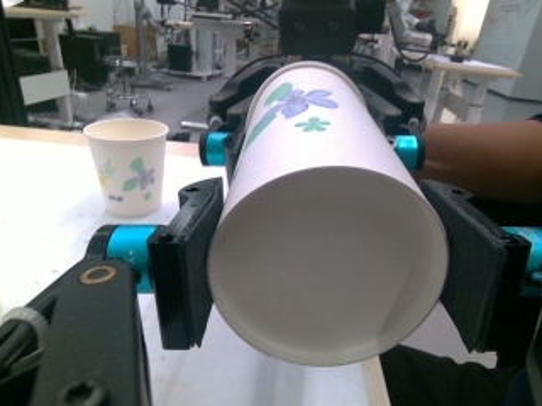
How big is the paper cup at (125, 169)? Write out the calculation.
Physical span ≈ 9.7 cm
Edges: (125, 119), (125, 215)
Apparent span = 215 - 119 = 96 px
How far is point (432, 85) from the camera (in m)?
3.116
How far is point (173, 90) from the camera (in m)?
3.794
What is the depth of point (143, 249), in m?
0.079
